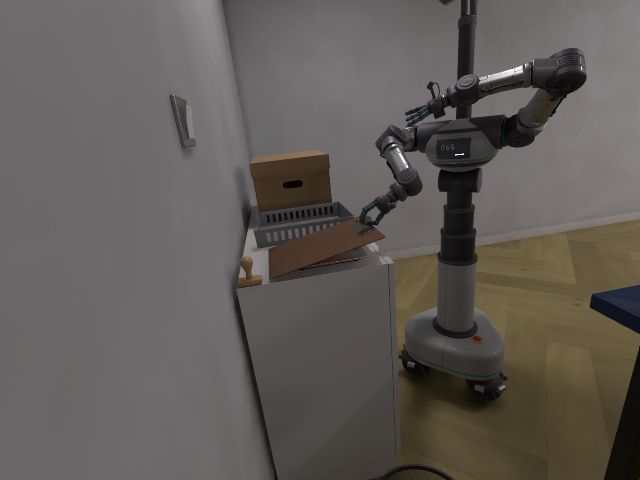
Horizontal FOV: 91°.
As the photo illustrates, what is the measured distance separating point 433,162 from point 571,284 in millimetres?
1684

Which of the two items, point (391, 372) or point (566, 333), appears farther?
point (566, 333)

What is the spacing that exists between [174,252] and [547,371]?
1.712 m

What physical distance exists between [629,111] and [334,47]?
8.604ft

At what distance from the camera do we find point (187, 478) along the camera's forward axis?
36.1 cm

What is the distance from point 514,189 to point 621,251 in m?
0.899

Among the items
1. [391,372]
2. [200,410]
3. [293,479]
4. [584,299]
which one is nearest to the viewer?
[200,410]

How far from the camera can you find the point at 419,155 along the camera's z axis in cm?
255.1

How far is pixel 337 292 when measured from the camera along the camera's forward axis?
0.848 meters

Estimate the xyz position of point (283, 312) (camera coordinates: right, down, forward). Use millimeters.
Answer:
(-97, 192, 841)

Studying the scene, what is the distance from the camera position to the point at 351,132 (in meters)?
2.410

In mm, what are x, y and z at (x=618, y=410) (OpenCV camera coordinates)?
(1165, 666, 1237)

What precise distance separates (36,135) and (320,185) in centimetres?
113.5

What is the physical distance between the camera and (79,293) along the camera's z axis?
0.226 m

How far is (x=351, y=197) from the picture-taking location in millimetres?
2569

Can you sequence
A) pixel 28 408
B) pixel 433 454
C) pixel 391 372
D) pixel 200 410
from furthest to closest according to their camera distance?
pixel 433 454
pixel 391 372
pixel 200 410
pixel 28 408

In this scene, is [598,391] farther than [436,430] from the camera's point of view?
Yes

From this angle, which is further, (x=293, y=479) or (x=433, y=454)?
(x=433, y=454)

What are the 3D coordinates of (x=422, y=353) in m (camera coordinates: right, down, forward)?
(0.443, 0.491, 1.370)

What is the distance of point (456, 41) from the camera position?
2328mm

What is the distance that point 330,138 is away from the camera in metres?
2.399

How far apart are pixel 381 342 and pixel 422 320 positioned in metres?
0.649

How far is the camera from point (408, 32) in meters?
2.258
